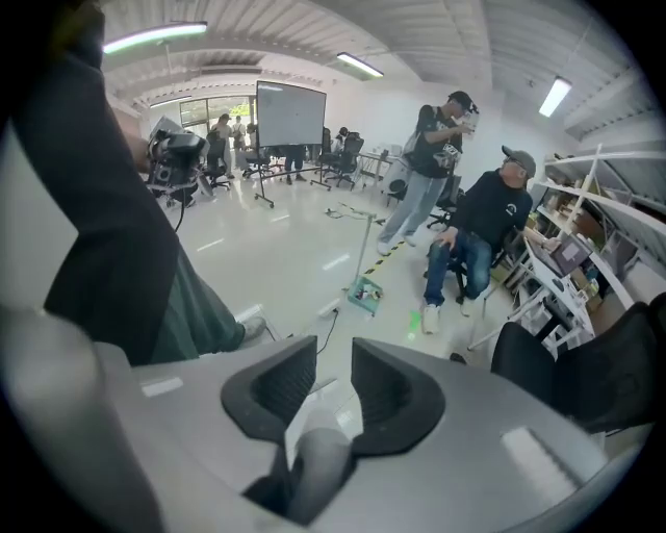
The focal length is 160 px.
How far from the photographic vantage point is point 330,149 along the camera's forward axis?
9.539ft

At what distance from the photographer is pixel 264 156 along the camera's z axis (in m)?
3.050

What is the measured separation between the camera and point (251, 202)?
2.301 m

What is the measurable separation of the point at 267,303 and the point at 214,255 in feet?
2.892

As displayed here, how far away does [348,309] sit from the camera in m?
1.104

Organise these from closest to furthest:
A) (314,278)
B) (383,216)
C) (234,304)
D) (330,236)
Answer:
(234,304), (314,278), (330,236), (383,216)

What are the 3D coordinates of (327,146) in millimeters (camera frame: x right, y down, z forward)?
(-181, -2432, 2840)

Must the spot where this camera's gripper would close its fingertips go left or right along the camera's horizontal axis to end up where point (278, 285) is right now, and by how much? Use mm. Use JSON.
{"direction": "left", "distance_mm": 451}

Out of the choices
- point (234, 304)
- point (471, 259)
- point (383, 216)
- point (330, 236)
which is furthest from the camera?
point (383, 216)

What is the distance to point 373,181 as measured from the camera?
3.616m

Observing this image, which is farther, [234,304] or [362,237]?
[362,237]

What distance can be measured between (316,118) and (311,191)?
1313mm

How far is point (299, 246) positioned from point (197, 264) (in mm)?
1060

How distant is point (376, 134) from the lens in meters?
3.223

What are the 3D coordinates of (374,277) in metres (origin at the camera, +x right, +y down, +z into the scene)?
(0.338, 0.130, 1.362)

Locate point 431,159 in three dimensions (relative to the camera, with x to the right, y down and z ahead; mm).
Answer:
(849, -917, 1125)

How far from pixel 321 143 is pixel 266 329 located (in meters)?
3.056

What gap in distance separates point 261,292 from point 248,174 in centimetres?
356.2

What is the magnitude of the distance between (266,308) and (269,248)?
0.698m

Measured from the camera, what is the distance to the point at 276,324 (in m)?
0.966

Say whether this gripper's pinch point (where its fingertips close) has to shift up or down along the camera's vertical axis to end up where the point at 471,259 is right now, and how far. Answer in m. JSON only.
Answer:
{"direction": "up", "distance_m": 0.073}

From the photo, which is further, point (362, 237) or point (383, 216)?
point (383, 216)

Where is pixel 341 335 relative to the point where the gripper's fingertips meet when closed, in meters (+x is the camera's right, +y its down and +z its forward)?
(0.045, 0.418, 0.852)

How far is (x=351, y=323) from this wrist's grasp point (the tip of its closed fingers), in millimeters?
996

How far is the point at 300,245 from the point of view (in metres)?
1.597

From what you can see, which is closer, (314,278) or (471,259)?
(471,259)

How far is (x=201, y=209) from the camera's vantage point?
2110mm
